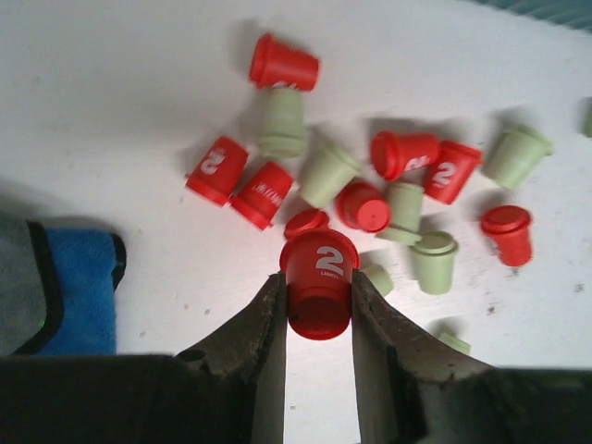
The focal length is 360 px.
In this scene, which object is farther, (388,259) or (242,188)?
(388,259)

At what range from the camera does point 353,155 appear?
0.915 ft

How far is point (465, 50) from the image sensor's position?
27.3cm

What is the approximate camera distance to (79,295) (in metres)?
0.246

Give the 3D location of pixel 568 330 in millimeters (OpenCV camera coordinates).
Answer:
(249, 98, 328)

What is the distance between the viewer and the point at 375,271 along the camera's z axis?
11.22 inches

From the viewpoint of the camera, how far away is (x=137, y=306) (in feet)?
0.934

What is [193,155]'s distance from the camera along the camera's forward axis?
0.879 feet

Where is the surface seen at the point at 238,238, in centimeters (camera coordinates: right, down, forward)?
(-4.5, 1.1, 28.3)

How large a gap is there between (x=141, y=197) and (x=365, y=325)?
0.728ft

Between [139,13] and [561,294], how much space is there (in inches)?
16.16

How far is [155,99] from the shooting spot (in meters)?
0.258

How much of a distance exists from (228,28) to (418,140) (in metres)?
0.156

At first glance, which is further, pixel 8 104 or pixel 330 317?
pixel 8 104

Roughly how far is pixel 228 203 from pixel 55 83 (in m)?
0.145

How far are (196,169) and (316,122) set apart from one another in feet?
0.314

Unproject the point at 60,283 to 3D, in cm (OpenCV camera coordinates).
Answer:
(-15.8, 4.0, 24.0)

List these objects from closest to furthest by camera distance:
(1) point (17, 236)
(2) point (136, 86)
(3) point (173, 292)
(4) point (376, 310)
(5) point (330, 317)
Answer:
(4) point (376, 310)
(5) point (330, 317)
(1) point (17, 236)
(2) point (136, 86)
(3) point (173, 292)

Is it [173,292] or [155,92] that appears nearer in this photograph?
[155,92]

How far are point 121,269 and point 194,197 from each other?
7.4 cm

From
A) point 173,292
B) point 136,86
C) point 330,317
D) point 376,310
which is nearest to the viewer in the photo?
point 376,310

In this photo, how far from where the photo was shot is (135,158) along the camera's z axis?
264 mm

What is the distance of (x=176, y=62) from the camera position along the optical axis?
0.255 metres
